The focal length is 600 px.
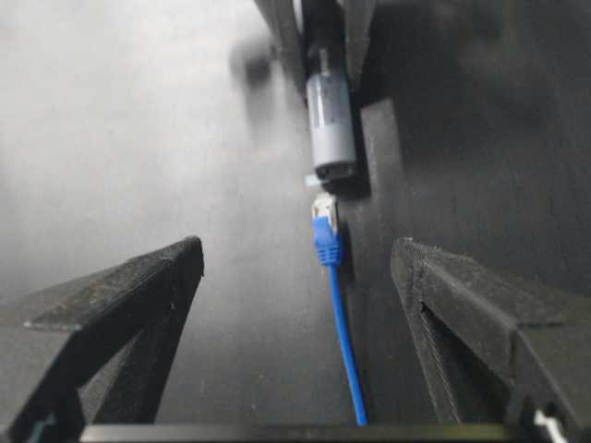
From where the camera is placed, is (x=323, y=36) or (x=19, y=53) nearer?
(x=323, y=36)

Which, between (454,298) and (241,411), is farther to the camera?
(241,411)

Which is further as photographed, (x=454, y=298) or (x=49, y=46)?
(x=49, y=46)

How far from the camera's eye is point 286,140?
0.327 metres

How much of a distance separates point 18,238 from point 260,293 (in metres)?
0.146

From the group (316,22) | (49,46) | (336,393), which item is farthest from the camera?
(49,46)

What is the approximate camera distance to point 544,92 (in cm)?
30.8

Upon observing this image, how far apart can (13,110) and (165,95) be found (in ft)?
0.337

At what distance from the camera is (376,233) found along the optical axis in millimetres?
294

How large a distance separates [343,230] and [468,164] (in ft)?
0.232

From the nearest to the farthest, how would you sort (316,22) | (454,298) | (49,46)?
(454,298) → (316,22) → (49,46)

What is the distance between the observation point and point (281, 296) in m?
0.291

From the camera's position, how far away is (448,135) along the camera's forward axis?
309 millimetres

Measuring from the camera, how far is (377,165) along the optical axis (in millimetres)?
310

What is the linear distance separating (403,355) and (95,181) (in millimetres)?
197

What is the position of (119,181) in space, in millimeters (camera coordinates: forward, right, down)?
(339, -97, -27)

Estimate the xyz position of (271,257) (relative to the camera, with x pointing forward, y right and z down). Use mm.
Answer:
(301, -10, 14)

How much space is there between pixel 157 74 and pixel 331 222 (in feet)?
0.520

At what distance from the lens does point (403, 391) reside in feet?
0.859

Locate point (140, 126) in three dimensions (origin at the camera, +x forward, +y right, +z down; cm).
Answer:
(35.2, -8.9, -6.1)

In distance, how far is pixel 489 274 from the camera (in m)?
0.118

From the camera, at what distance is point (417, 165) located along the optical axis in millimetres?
305

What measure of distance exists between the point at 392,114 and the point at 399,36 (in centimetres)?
5.3
